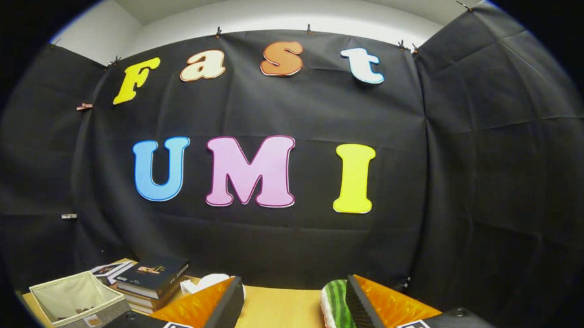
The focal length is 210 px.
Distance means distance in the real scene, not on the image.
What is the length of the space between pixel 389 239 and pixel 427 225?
0.201 metres

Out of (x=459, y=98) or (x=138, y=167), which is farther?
(x=138, y=167)

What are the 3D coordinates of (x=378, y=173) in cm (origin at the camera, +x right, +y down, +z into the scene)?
(35.7, 3.5, 83.1)

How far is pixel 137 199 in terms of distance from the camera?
79.8cm

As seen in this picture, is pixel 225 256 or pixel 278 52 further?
pixel 278 52

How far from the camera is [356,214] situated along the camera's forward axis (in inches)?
31.52

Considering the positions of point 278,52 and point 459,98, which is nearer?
point 459,98

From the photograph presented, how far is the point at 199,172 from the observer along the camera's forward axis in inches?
32.05

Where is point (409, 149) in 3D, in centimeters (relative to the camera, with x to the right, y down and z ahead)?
(52.4, -9.1, 85.5)

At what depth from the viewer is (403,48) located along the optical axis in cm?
96.4

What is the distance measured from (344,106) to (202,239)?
2.883ft

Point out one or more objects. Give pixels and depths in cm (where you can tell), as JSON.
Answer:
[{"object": "fabric box", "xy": [76, 303]}, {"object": "green striped shoe", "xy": [340, 319], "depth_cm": 29.6}]

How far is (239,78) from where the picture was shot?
2.867 ft

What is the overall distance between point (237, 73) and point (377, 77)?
0.658m

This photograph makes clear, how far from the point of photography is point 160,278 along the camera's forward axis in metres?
0.431

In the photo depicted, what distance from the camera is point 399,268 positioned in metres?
0.769

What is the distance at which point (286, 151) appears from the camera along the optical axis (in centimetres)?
83.2

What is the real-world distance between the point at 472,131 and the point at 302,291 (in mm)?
962
